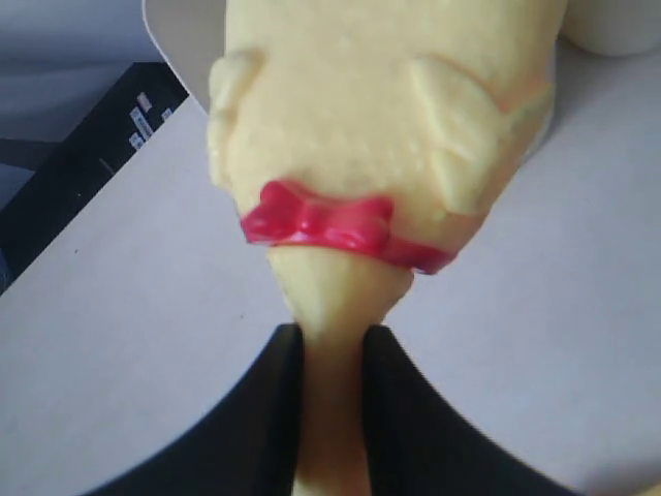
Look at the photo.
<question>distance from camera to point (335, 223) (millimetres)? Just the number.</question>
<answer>102</answer>
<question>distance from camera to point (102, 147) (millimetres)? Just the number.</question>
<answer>829</answer>
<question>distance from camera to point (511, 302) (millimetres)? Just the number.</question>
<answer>345</answer>
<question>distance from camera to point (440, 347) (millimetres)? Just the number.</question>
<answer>362</answer>
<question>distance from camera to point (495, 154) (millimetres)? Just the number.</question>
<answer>104</answer>
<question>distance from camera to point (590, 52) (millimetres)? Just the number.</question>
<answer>348</answer>
